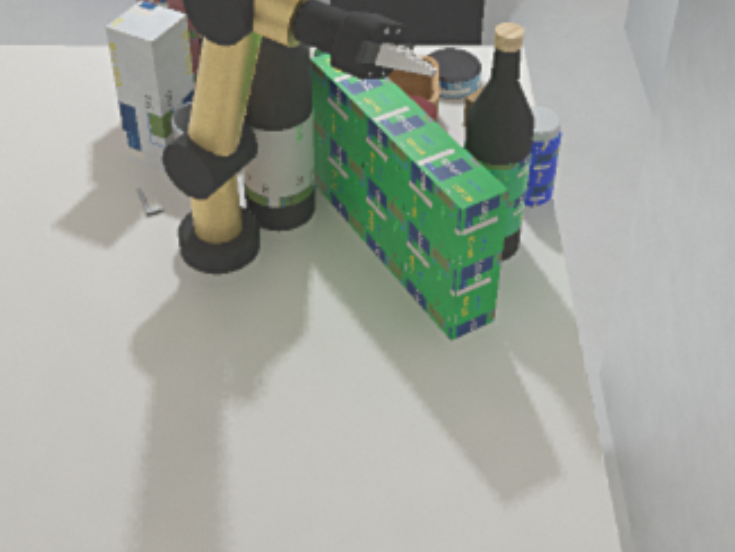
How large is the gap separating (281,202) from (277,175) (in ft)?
0.141

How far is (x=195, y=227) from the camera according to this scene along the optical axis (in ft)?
4.346

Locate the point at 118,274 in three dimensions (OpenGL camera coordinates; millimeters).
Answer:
(-294, 2, -1334)

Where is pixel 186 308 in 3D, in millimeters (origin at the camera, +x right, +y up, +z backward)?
(-207, -37, -1296)

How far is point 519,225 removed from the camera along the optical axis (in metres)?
1.332

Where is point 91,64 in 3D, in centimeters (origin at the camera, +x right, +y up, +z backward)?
(-40.8, 31.2, -164.5)

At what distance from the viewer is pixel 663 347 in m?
1.759

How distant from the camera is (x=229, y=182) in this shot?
4.167 feet

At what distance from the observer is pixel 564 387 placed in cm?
122.0

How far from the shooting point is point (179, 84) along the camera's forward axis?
1.410 m

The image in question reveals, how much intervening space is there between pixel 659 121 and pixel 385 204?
667mm

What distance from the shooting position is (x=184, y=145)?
1.215m

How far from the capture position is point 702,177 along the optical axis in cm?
154.8

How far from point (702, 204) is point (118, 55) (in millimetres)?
802

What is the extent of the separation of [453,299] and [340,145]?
245 mm

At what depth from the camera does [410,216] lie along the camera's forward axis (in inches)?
48.67
